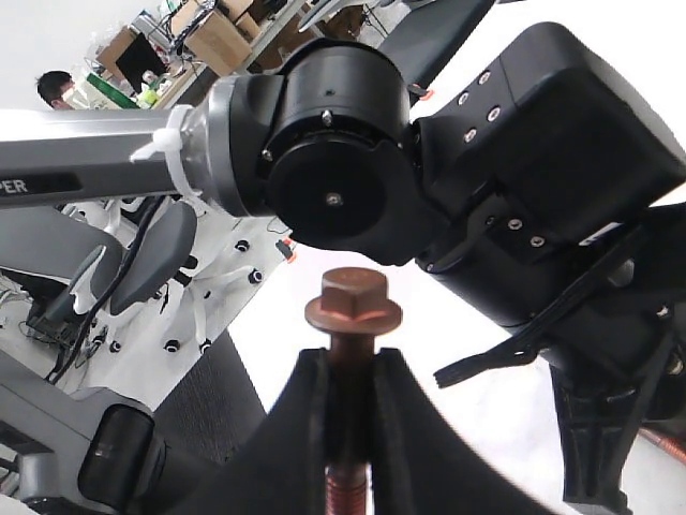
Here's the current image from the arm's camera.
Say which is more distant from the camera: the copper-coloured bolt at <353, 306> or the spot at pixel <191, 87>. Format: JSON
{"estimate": "spot at pixel <191, 87>"}
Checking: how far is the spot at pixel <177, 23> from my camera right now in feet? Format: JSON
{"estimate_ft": 7.3}
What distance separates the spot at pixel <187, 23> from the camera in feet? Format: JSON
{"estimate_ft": 6.8}
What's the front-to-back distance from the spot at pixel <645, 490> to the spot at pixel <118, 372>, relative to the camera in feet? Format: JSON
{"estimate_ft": 7.7}
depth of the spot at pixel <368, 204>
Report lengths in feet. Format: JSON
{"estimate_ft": 0.6}
